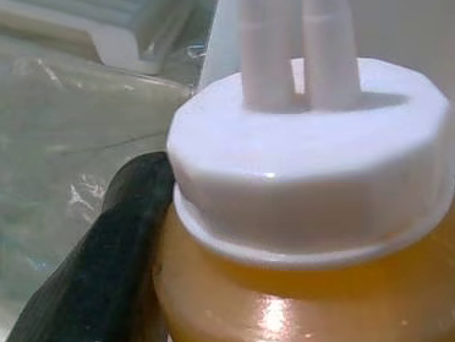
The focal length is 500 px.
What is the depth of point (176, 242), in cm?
6.5
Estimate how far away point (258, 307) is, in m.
0.057
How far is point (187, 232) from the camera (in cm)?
6.3
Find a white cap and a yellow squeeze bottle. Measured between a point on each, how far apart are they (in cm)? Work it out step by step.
White cap: at (313, 169), depth ≈ 5.2 cm
Yellow squeeze bottle: at (322, 277), depth ≈ 5.5 cm
Offset in the image plane ≈ 1.2 cm
Depth offset = 5.5 - 5.2 = 0.3 cm
Straight-line distance = √(offset in the image plane² + depth offset²) = √(1.2² + 0.3²) = 1.2 cm
